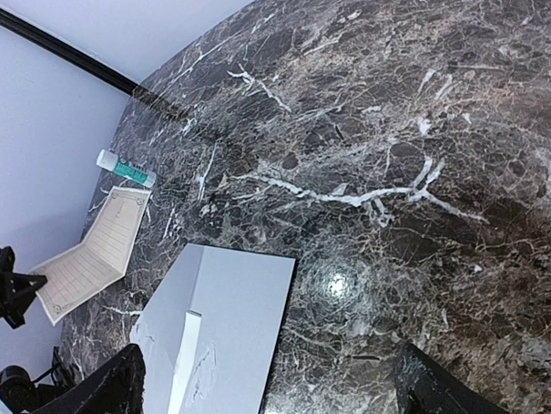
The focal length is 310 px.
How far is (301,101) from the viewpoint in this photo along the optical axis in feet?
0.915

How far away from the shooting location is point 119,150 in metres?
0.615

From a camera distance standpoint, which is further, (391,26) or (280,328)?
(391,26)

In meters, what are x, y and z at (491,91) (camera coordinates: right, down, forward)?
(0.143, -0.076, 0.163)

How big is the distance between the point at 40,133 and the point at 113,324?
0.524 metres

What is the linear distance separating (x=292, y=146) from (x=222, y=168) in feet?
0.299

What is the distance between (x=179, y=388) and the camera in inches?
9.84

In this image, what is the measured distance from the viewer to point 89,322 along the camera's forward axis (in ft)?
1.472

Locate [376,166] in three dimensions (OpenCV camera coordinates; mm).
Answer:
(69, -28, 206)

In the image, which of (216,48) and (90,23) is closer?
(216,48)

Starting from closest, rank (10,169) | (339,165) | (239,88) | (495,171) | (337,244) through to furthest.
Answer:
(495,171) < (337,244) < (339,165) < (239,88) < (10,169)

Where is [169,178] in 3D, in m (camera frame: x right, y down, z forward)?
(-0.140, -0.038, 0.398)

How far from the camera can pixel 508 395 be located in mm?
106

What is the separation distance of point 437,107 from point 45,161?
0.778 meters

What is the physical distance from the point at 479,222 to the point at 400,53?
153mm

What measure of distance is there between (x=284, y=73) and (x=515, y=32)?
228mm

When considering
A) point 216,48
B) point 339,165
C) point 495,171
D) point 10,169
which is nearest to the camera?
point 495,171

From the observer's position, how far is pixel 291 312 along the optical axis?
0.691 feet

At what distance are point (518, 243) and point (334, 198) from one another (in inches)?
5.03

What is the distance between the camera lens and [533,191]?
0.132 metres

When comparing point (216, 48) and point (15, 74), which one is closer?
point (216, 48)

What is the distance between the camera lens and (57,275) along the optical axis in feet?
1.414

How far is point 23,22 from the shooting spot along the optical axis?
512 millimetres
